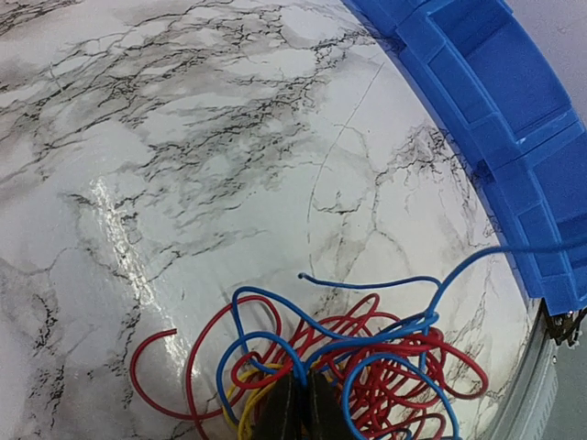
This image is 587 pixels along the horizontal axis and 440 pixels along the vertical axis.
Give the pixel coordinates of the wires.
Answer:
(302, 373)

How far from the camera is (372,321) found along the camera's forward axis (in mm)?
147

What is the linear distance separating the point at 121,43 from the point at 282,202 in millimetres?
124

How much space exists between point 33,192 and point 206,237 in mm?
76

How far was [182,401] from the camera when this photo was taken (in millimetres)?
95

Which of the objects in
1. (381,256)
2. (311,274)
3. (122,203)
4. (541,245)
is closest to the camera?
(122,203)

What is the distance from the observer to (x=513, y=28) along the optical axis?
0.29 meters

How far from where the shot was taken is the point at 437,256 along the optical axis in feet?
0.62

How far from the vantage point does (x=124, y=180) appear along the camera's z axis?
0.11m

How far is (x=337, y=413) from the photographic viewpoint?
0.07 m

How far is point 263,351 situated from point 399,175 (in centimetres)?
13.9

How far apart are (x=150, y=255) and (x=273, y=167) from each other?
0.07 metres

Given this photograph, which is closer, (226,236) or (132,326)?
(132,326)

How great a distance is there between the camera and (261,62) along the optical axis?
6.64 inches

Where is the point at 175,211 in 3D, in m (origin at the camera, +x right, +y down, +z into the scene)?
(-0.050, -0.006, 0.118)

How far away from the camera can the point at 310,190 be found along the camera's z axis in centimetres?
15.4

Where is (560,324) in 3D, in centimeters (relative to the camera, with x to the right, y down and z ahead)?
(30.8, 11.6, 26.2)

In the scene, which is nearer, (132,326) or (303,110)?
(132,326)
